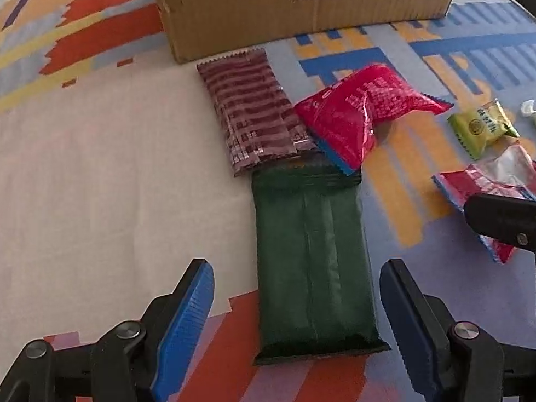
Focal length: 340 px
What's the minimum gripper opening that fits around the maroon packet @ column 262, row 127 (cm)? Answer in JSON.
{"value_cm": 4.0}
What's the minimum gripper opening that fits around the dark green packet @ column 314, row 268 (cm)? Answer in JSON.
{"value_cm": 4.7}
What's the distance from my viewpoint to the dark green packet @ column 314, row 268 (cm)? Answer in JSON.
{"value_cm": 13.7}
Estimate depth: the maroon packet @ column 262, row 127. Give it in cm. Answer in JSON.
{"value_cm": 17.5}
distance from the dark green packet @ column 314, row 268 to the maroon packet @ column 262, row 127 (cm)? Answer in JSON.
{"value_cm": 7.9}
